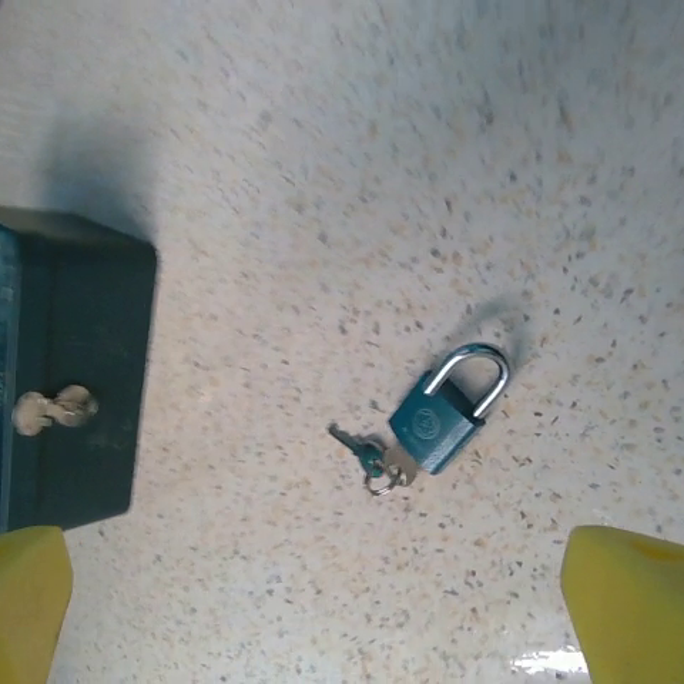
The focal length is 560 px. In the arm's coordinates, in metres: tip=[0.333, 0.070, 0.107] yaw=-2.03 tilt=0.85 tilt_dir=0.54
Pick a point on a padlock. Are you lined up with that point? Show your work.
Padlock: pixel (445, 421)
Where the gripper would land, going straight down: (543, 455)
Error right in the picture ~ -0.025 m
Error up in the picture ~ 0.009 m
Picture right, in the arm's axes = (cos(yaw), sin(yaw)) = (cos(-2.03), sin(-2.03)) = (-0.443, -0.896)
Picture up, in the arm's axes = (-sin(yaw), cos(yaw)) = (0.896, -0.443)
Move = error right * picture right + error up * picture up = -0.025 * (-0.443, -0.896) + 0.009 * (0.896, -0.443) = (0.019, 0.018) m
Goal = tip + move = (0.333, 0.070) + (0.019, 0.018) = (0.352, 0.088) m
Length of the move = sqrt(0.019**2 + 0.018**2) = 0.026 m
Lined up (within 0.02 m)? 0.026 >= 0.02, so no
